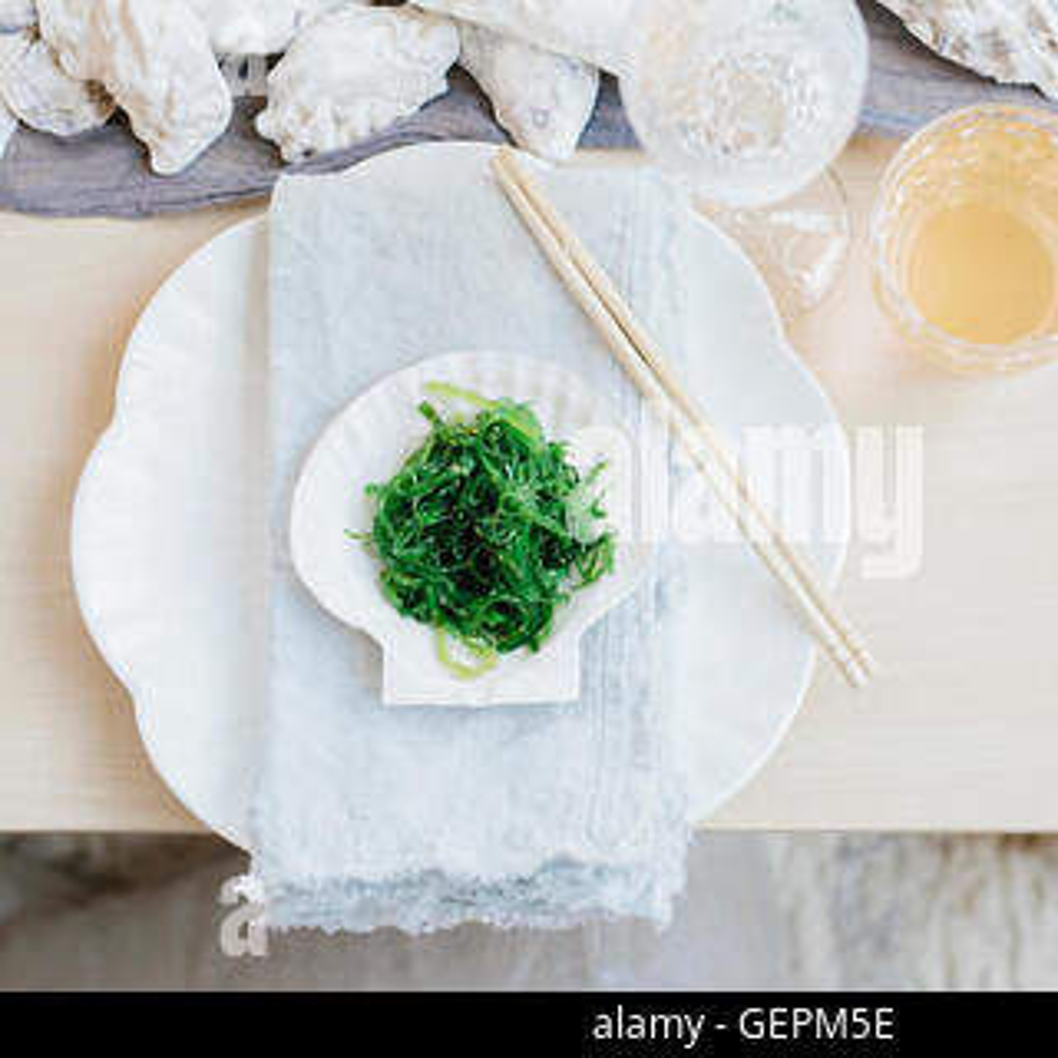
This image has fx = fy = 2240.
Q: how far is the shell-shaped dish located at 381,457 from the pale yellow drink located at 996,236 in real life
Reply in plain English.
A: The distance is about 0.228 m.
Q: What depth would a depth sensor at the camera report for the wooden chopstick located at 679,414? Reply in plain English.
A: 0.765 m from the camera.
Q: What's the camera's distance to the pale yellow drink located at 996,236? Reply in plain English.
A: Roughly 0.788 m from the viewpoint.
Q: What's the depth of the oyster shell located at 530,90 in this frame? Reply in plain English.
A: It's roughly 0.798 m from the lens.
Q: Please report the distance between the lens and the pale blue folded cloth located at 325,715. Reply in plain English.
A: Close to 0.754 m.
Q: camera to the white scalloped plate located at 219,530 distance pls
Reply in plain English.
A: I'd estimate 0.778 m.
Q: How far off is the shell-shaped dish located at 381,457 from whoever took this picture? Reply in plain English.
A: The camera is 0.763 m from the shell-shaped dish located at 381,457.
